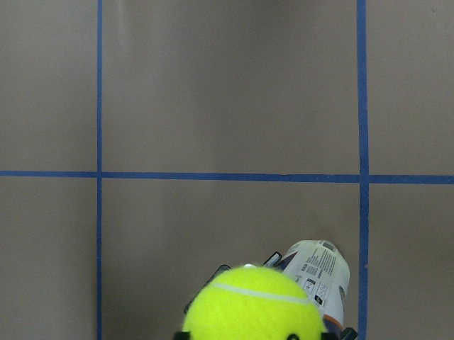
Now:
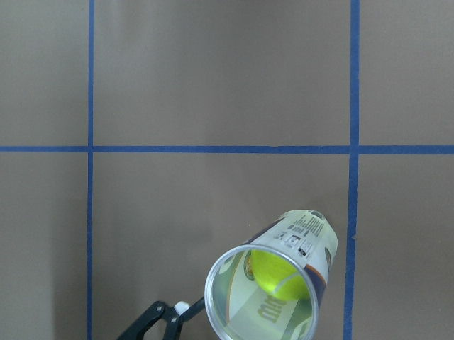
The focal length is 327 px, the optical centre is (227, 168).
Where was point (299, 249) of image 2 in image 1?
[315, 297]
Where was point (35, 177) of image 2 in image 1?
[44, 202]
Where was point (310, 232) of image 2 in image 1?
[323, 272]
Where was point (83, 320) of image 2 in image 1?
out of view
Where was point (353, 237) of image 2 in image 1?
[365, 266]
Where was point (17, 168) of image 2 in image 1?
[26, 193]
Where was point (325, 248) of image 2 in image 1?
[339, 286]
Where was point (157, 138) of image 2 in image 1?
[166, 165]
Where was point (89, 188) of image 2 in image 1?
[99, 213]
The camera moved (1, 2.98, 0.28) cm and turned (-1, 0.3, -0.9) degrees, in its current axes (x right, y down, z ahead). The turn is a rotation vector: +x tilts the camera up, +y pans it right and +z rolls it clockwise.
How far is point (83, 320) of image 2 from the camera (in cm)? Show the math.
Match in image 1: out of view, so can't triangulate
Depth by eye ≈ 54.9 cm
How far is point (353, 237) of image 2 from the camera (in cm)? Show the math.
Match in image 1: (365, 266)
Lens distortion: small
With the camera's turn undone = (365, 266) rotated by (1, -0.3, 0.9) degrees = (361, 262)
Parallax in y = 262 − 237 = 25 px
Pixels from centre = 262 − 168 = 94 px
Depth = (focal length × move down − pixels from centre × move ahead) / parallax = (327 × 2.98 − 94 × 0.28) / 25 = (974.46 − 26.32) / 25 = 948.14 / 25 = 37.9 cm
